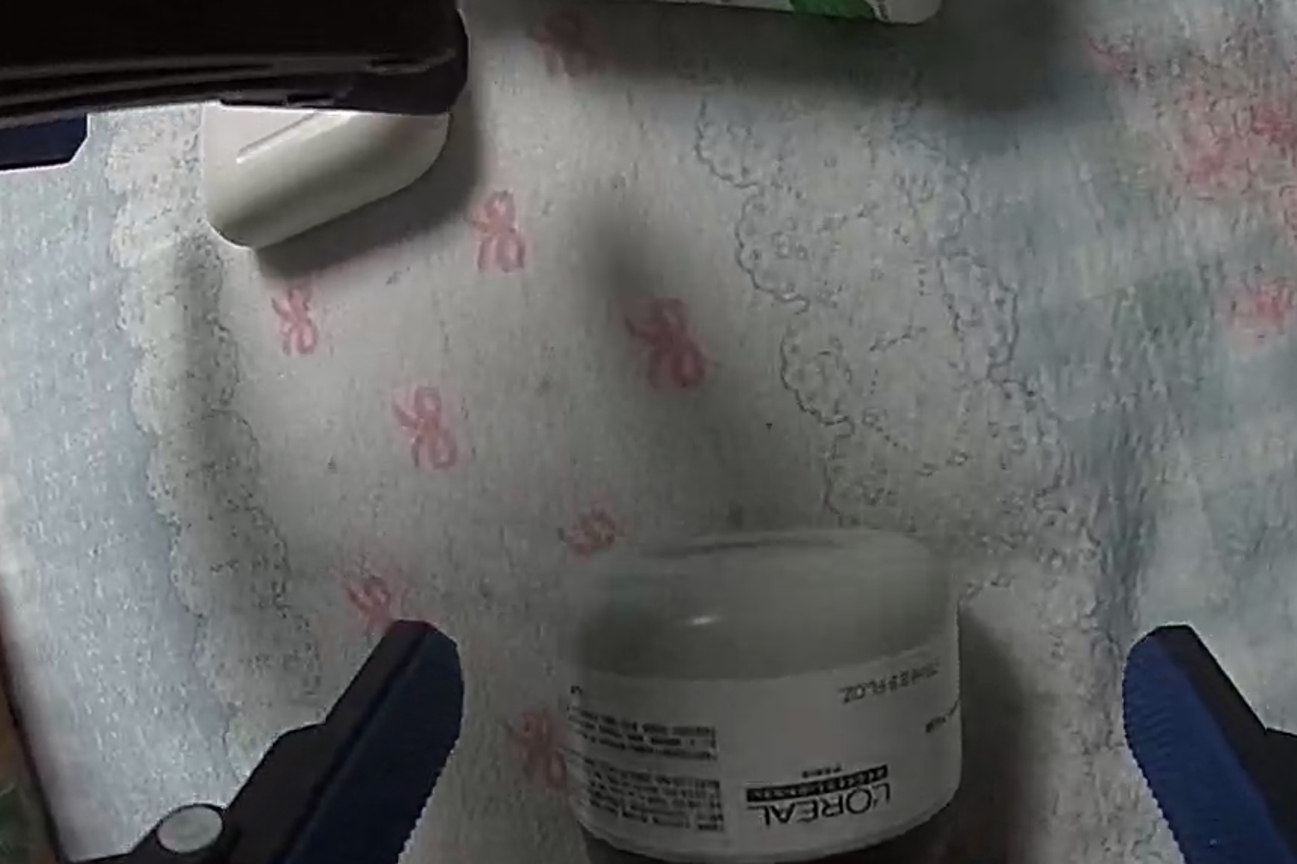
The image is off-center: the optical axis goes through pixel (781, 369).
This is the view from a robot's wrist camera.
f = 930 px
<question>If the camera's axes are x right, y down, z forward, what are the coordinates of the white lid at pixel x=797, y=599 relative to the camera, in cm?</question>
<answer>(0.1, 2.4, 10.3)</answer>
